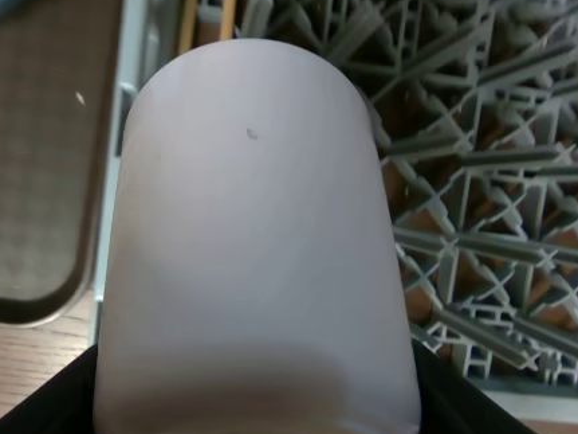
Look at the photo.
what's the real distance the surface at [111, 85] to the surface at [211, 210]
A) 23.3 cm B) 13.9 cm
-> A
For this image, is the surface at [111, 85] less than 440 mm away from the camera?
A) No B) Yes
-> B
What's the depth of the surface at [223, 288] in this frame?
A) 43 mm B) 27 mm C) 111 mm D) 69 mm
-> D
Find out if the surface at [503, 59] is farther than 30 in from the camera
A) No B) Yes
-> A
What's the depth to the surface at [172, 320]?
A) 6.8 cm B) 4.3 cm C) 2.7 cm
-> A
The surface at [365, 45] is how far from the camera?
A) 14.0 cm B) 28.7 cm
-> B
